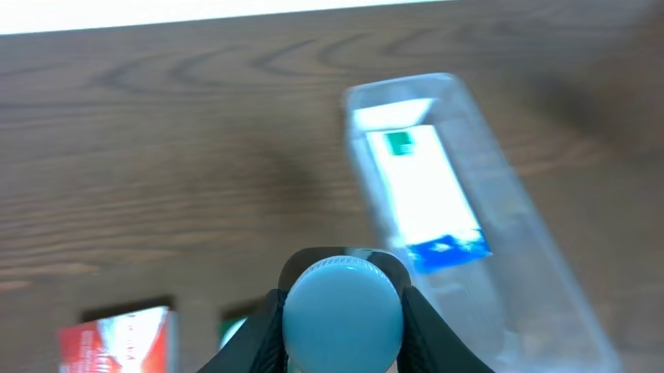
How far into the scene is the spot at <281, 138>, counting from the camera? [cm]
Close to 43.2 cm.

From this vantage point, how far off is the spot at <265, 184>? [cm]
The camera is 40.1 cm from the spot at <265, 184>.

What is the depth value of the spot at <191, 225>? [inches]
It's roughly 14.5 in from the lens.

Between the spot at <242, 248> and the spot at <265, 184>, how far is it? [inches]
Around 3.1 in, point to point.

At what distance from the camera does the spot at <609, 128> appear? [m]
It's about 0.513 m away.

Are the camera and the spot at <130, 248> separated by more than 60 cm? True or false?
false

